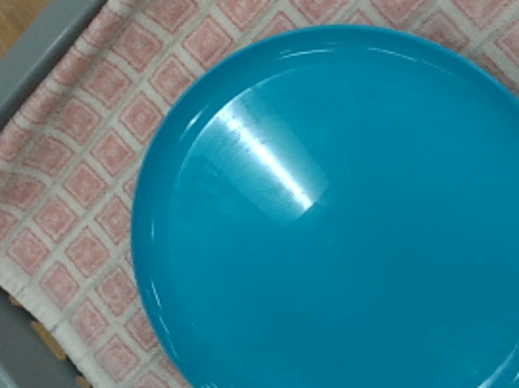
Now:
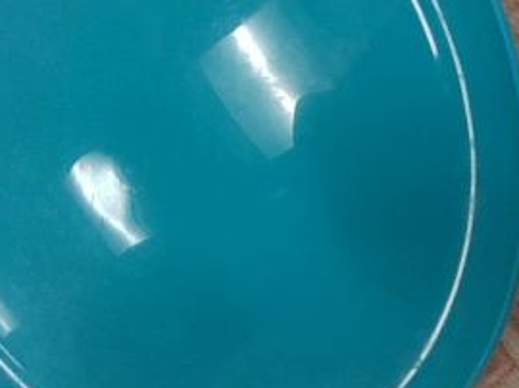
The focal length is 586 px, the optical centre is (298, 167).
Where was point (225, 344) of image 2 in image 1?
[408, 347]
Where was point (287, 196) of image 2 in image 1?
[436, 252]
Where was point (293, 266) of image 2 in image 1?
[445, 291]
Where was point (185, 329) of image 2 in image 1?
[380, 342]
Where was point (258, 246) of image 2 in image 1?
[422, 283]
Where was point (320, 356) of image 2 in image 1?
[470, 341]
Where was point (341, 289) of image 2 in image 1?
[477, 299]
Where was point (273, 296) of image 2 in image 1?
[436, 311]
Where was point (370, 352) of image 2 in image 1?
[500, 332]
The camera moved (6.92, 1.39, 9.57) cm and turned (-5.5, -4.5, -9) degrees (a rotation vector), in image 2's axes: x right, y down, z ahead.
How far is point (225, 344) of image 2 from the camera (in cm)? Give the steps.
Match in image 1: (408, 347)
Lens distortion: small
Corrected for the turn = (408, 347) rotated by (5.5, 4.5, 9) degrees = (428, 308)
Parallax in x = 428 - 225 = 203 px
Pixels from centre = 428 - 298 = 130 px
Depth = (focal length * move right - pixels from centre * move ahead) / parallax = (586 * 6.92 - 130 * 9.57) / 203 = (4055.12 - 1244.1) / 203 = 2811.02 / 203 = 13.8 cm
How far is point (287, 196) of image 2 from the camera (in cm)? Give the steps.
Match in image 1: (436, 252)
Lens distortion: small
Corrected for the turn = (436, 252) rotated by (5.5, 4.5, 9) degrees = (473, 221)
Parallax in x = 473 - 287 = 186 px
Pixels from centre = 473 - 298 = 175 px
Depth = (focal length * move right - pixels from centre * move ahead) / parallax = (586 * 6.92 - 175 * 9.57) / 186 = (4055.12 - 1674.75) / 186 = 2380.37 / 186 = 12.8 cm
